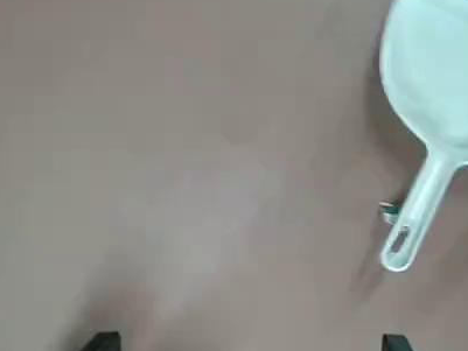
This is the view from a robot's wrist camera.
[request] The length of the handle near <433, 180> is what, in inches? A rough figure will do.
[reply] Somewhere around 5 in.
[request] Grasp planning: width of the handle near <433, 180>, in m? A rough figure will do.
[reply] Approximately 0.03 m.
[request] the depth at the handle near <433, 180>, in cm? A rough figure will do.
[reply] Close to 46 cm.
